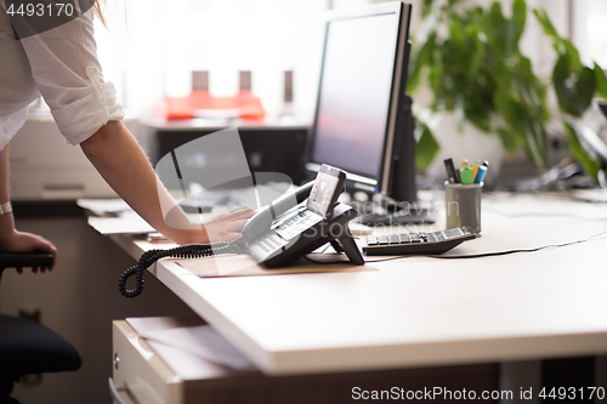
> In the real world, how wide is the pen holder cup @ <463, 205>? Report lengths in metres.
0.07 meters
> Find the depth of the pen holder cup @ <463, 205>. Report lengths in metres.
2.07 meters
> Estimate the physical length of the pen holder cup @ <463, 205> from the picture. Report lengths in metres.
0.11 meters
